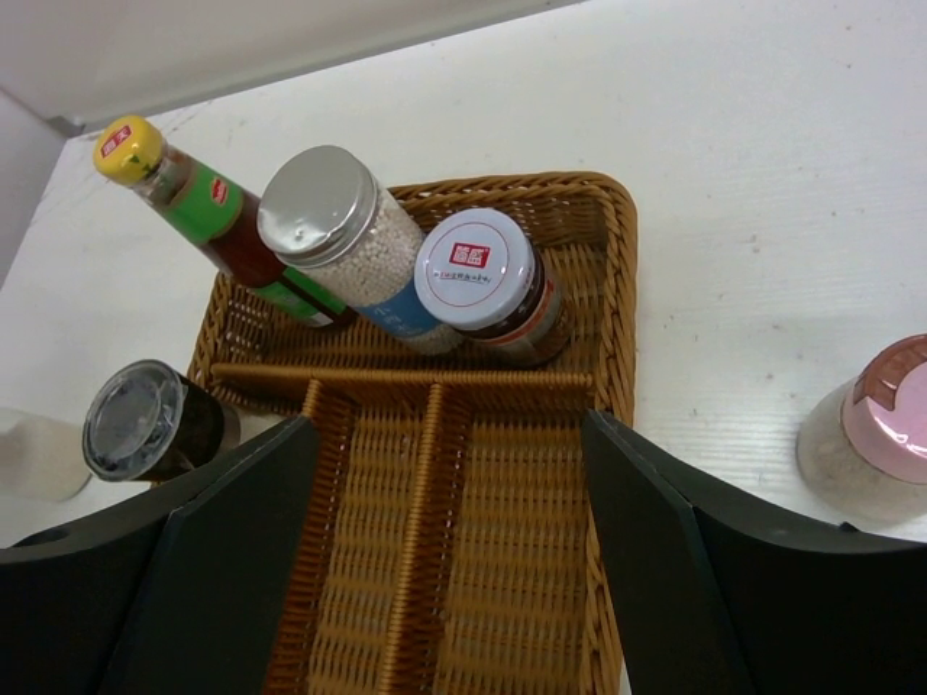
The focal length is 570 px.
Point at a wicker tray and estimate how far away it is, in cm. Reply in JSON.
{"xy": [449, 575], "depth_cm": 32.4}
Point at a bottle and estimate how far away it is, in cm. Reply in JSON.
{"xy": [200, 203], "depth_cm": 29.6}
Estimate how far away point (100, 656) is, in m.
0.065
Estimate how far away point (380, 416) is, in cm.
38.4
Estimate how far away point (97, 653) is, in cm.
6.4
